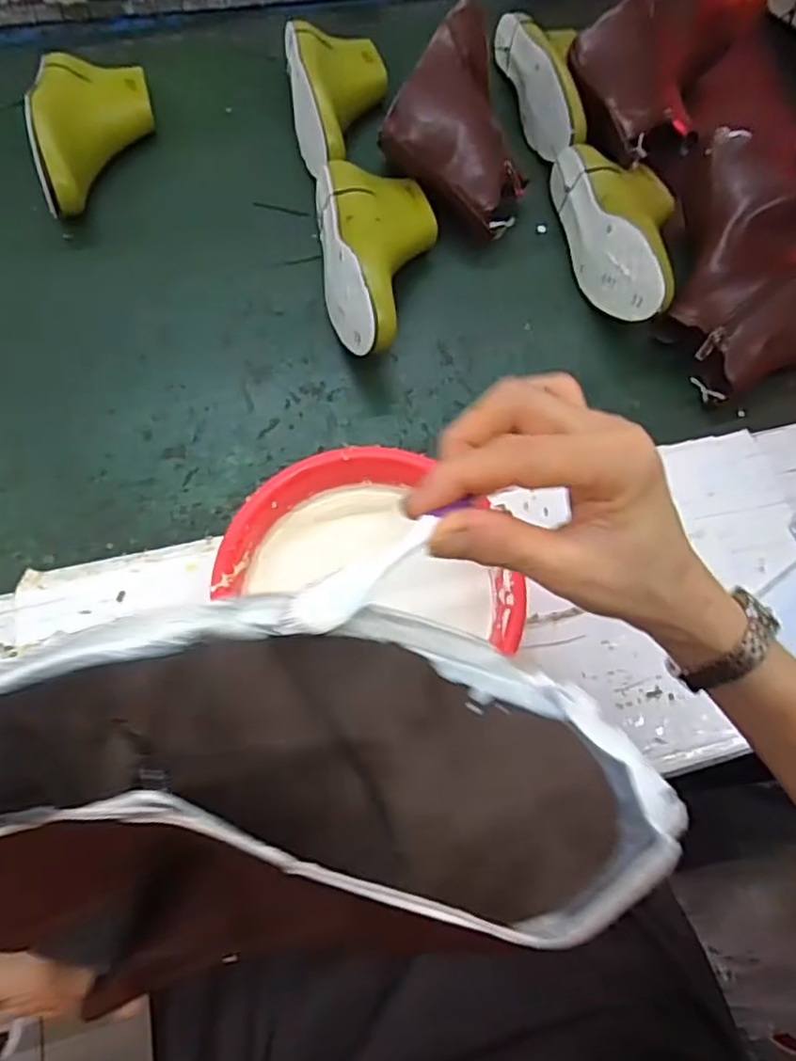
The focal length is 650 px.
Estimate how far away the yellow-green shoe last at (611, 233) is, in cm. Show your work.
Opposite edges: (583, 143), (636, 323)
Actual size ≈ 18.7 cm
Size in pixels = sqrt((636 - 583)^2 + (323 - 143)^2) = 188 px
Depth = focal length * actual size / size in pixels = 650 * 18.7 / 188 = 64.7 cm
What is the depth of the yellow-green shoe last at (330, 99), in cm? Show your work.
Opposite edges: (295, 20), (316, 178)
Actual size ≈ 17.5 cm
Size in pixels = sqrt((316 - 295)^2 + (178 - 20)^2) = 159 px
Depth = focal length * actual size / size in pixels = 650 * 17.5 / 159 = 71.5 cm
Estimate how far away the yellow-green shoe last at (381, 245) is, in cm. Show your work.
Opposite edges: (348, 161), (366, 356)
Actual size ≈ 18.5 cm
Size in pixels = sqrt((366 - 348)^2 + (356 - 161)^2) = 196 px
Depth = focal length * actual size / size in pixels = 650 * 18.5 / 196 = 61.4 cm
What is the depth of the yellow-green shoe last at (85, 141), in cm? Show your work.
Opposite edges: (65, 52), (65, 218)
Actual size ≈ 17.4 cm
Size in pixels = 218 - 52 = 166 px
Depth = focal length * actual size / size in pixels = 650 * 17.4 / 166 = 68.1 cm
